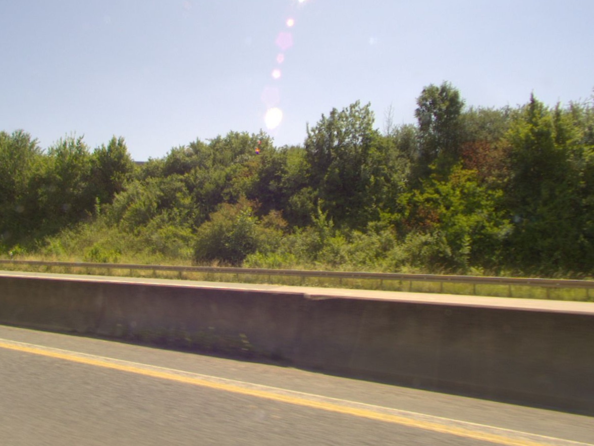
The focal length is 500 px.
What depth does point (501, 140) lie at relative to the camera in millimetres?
31278

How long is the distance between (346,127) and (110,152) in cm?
2443

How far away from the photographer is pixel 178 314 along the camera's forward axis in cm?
681

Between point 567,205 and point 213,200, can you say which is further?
point 213,200

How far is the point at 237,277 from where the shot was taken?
27339mm

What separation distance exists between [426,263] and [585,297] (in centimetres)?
774

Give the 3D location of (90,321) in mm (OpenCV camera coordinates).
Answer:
(-3200, 1471, 7339)

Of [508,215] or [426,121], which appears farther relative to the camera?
[426,121]

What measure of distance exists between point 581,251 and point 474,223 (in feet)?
15.5

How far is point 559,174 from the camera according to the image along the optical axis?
28579 mm

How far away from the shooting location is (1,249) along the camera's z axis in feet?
139

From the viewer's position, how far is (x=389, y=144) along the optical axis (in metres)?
34.2

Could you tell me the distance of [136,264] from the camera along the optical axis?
30.2 metres

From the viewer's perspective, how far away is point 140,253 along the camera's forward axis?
1398 inches

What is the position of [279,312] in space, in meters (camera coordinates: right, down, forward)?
(-0.23, 1.07, 6.19)

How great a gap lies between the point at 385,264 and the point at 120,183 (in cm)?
3035

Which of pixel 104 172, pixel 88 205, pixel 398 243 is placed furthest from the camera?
pixel 104 172

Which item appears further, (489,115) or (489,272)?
(489,115)

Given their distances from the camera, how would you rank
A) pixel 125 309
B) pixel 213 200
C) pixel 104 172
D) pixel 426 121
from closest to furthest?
pixel 125 309 < pixel 426 121 < pixel 213 200 < pixel 104 172

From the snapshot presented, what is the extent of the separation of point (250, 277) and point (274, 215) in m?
6.91

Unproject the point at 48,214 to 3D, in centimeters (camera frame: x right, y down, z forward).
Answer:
(-2473, -78, 4659)

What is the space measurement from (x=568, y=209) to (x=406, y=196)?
8091mm

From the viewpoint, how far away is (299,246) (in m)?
30.7
